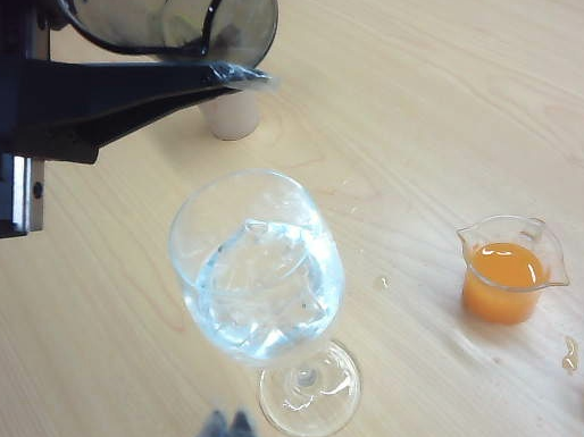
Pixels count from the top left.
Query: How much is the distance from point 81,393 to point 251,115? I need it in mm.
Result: 302
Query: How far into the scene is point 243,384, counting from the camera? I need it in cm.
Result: 38.3
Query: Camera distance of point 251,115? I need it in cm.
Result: 53.0
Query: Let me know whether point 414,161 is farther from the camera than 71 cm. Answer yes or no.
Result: no
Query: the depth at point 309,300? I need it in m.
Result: 0.237
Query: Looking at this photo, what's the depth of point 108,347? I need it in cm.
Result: 41.9
